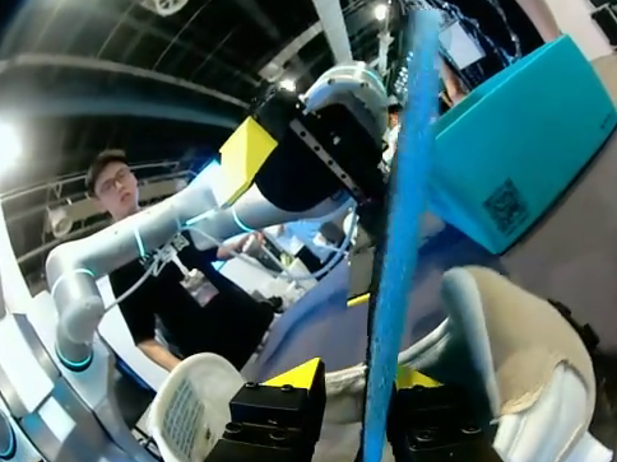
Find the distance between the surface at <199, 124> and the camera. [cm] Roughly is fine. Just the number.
578
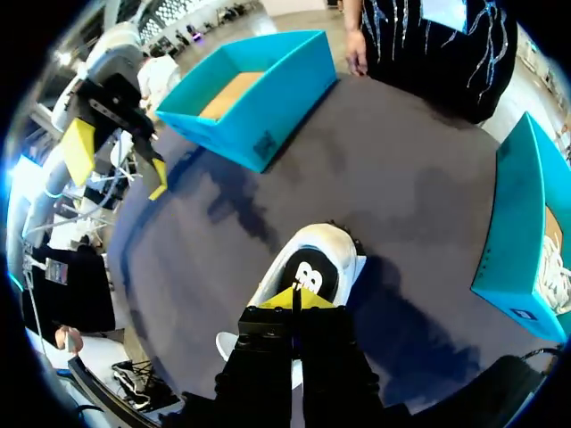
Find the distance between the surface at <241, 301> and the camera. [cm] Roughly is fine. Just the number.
28
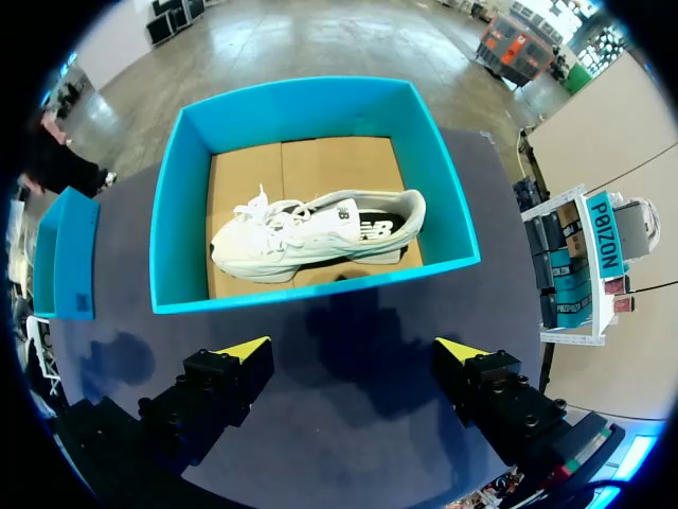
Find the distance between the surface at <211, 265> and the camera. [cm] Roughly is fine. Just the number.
31
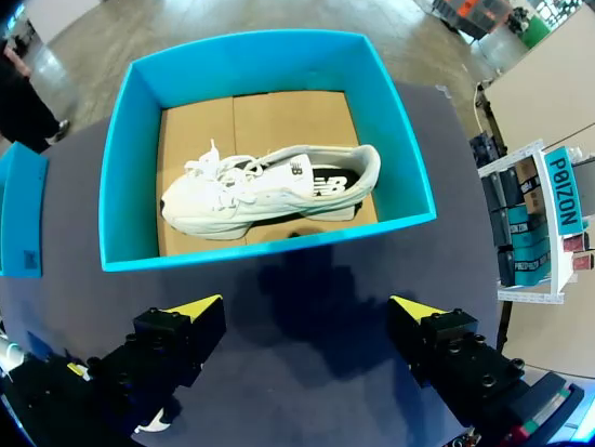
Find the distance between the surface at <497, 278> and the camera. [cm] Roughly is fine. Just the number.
38
